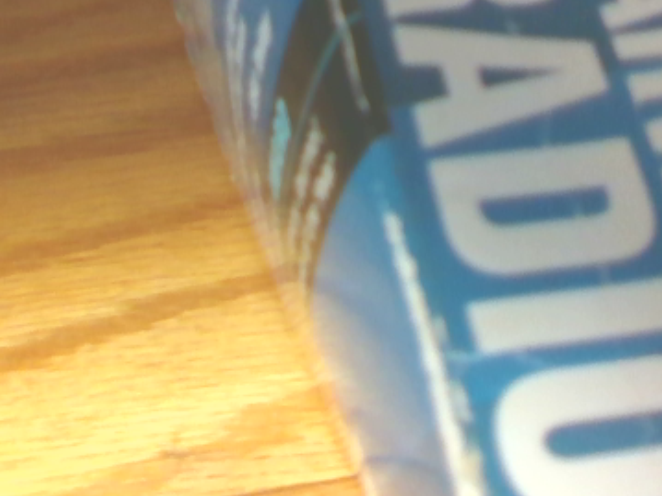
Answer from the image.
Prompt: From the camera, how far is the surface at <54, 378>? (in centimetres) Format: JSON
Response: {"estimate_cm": 18.3}

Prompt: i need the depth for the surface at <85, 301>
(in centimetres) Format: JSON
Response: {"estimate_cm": 18.8}

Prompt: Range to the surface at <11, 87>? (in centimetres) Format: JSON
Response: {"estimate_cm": 20.1}

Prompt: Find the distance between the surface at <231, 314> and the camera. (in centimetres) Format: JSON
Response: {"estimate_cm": 18.9}

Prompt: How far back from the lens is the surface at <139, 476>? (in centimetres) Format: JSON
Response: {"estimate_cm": 17.8}

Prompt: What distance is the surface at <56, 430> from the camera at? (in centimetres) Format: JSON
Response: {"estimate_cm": 18.0}

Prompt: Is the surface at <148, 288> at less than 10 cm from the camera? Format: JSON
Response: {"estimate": false}

